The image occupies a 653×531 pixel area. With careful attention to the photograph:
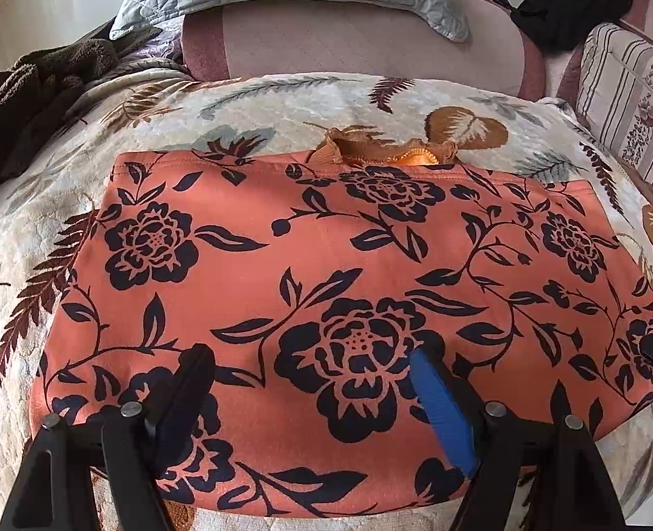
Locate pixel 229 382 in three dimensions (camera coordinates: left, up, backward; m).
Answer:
(0.044, -0.054, -0.127)

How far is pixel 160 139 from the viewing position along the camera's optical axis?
1.006 feet

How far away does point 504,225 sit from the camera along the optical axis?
20.2cm

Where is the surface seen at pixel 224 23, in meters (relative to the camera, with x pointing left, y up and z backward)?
(0.176, 0.442, -0.397)

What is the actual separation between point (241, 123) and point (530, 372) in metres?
0.365

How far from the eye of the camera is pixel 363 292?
0.518 feet

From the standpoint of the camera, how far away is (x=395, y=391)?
0.126m

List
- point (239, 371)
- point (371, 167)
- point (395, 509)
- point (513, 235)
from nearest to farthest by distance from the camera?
1. point (395, 509)
2. point (239, 371)
3. point (513, 235)
4. point (371, 167)

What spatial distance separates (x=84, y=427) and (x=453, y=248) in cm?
20.6

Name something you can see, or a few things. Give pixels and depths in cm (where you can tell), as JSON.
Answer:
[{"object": "orange garment", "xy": [321, 244], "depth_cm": 17.2}, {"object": "striped cushion", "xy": [635, 101]}, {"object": "leaf-patterned blanket", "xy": [261, 96], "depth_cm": 37.2}]

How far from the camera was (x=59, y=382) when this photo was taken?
10.7 centimetres

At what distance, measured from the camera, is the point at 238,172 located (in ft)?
0.681

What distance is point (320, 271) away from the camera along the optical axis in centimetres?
16.4

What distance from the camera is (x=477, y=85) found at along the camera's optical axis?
0.494 meters

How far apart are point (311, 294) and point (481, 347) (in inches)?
3.70

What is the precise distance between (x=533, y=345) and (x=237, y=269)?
0.175 meters

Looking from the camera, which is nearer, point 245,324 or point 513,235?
point 245,324

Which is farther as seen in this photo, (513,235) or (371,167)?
(371,167)
